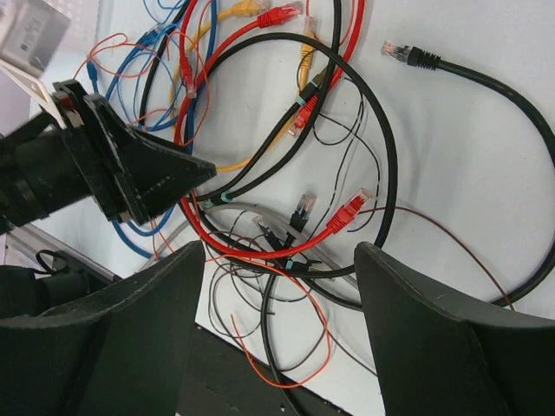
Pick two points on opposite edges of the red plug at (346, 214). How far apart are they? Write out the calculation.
Physical span ≈ 4.3 cm
Endpoints: (331, 232), (367, 191)
Span in pixels = √((367 - 331)² + (232 - 191)²) = 55 px
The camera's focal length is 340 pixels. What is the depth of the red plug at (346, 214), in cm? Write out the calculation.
Distance = focal length · physical span / span in pixels = 340 · 4.3 / 55 = 26.6 cm
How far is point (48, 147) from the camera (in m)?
0.233
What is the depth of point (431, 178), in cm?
26.0
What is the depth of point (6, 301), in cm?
39.7
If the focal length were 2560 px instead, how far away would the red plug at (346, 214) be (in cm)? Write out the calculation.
Distance = focal length · physical span / span in pixels = 2560 · 4.3 / 55 = 200.1 cm
